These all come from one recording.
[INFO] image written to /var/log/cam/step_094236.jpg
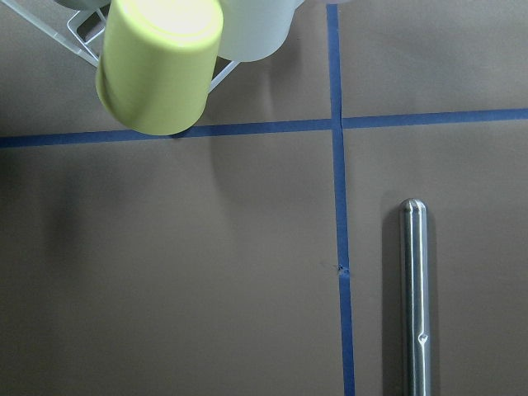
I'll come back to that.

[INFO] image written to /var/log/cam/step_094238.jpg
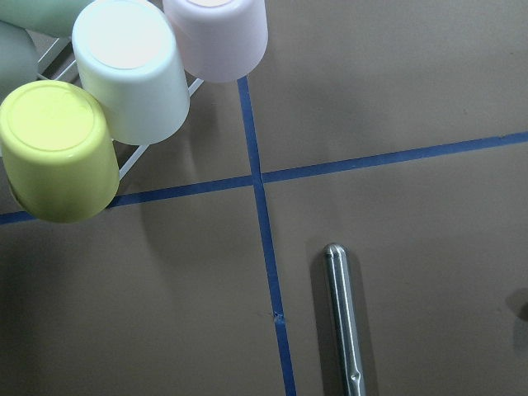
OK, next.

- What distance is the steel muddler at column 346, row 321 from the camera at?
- 34.7 cm.
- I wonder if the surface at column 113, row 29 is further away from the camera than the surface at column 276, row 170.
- No.
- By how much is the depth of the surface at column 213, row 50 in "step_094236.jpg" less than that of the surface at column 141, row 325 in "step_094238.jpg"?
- 15.4 cm.
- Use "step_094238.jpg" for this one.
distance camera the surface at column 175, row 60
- 23.1 cm.
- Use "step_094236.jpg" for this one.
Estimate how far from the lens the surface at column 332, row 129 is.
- 34.6 cm.
